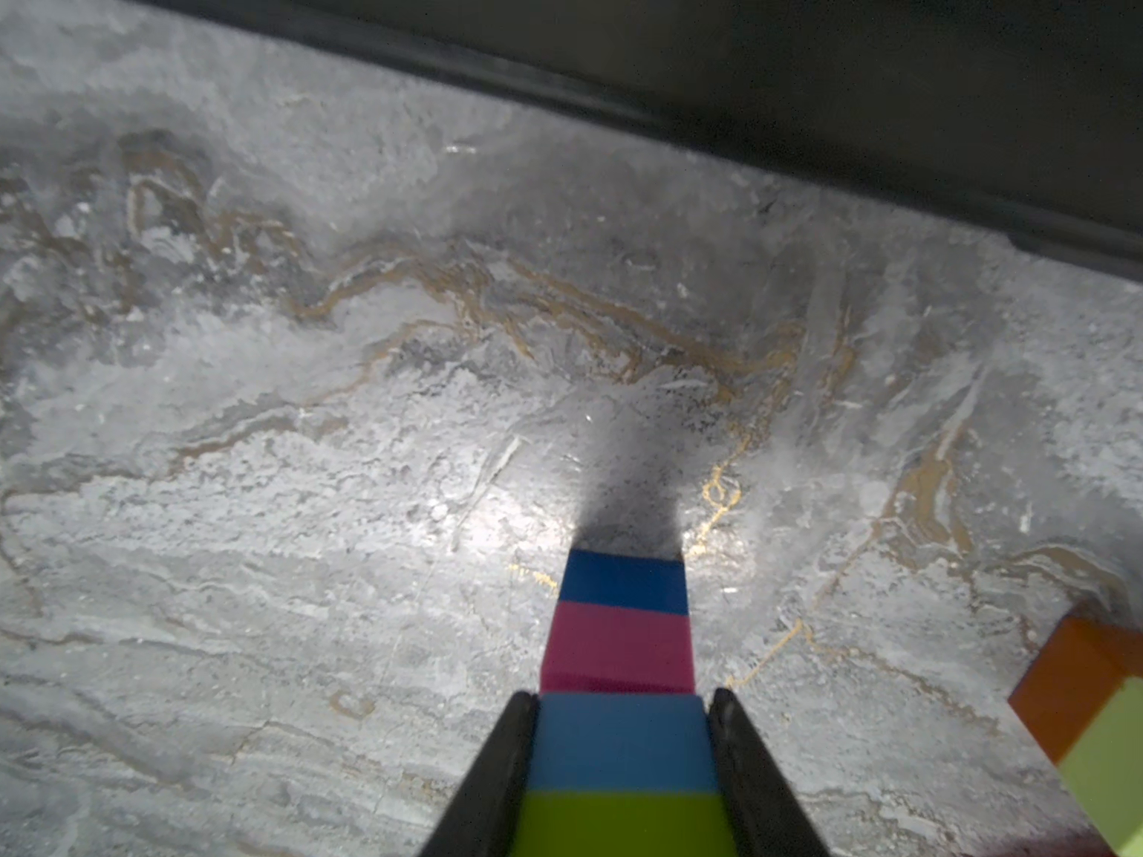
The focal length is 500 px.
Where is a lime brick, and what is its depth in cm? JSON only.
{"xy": [591, 840], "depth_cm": 6.5}
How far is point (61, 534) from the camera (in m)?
0.139
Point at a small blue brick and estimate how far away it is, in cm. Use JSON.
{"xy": [645, 747], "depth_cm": 7.8}
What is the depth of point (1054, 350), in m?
0.109
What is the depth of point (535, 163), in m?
0.101
